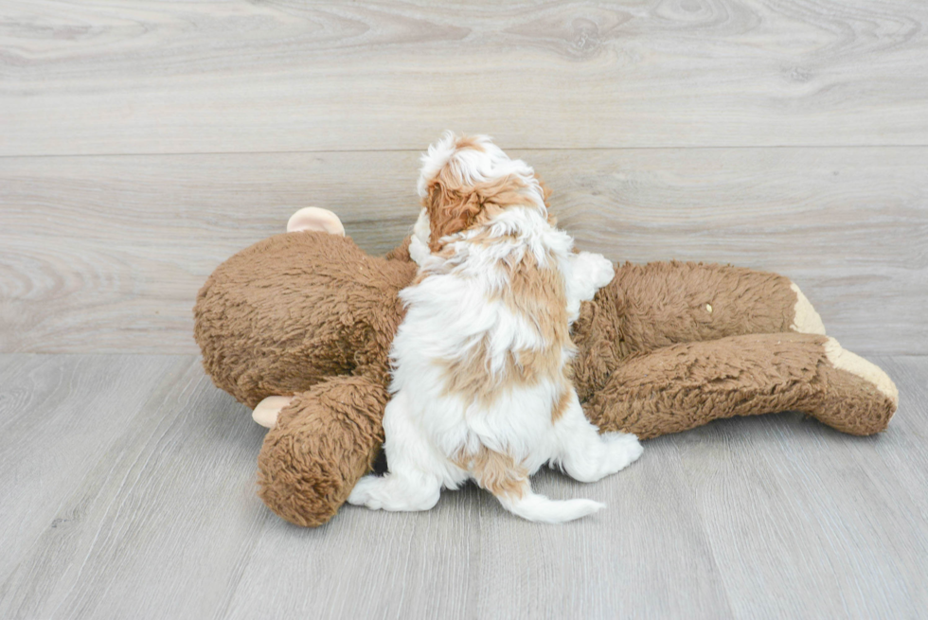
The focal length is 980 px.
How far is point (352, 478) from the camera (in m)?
0.714
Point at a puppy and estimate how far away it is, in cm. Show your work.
Position in the image: (490, 345)
Edges: (485, 137), (508, 509)
Apparent size = √((508 - 485)² + (509 - 137)²) = 373 px
Physical size ≈ 26.7 cm
Distance = focal length · physical size / apparent size = 980 · 26.7 / 373 = 70.2 cm
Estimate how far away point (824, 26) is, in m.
0.798
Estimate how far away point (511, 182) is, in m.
0.706
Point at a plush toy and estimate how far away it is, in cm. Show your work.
Position in the image: (620, 369)
Edges: (204, 355), (885, 374)
Apparent size = √((885 - 204)² + (374 - 355)²) = 681 px
Physical size ≈ 53.2 cm
Distance = focal length · physical size / apparent size = 980 · 53.2 / 681 = 76.6 cm
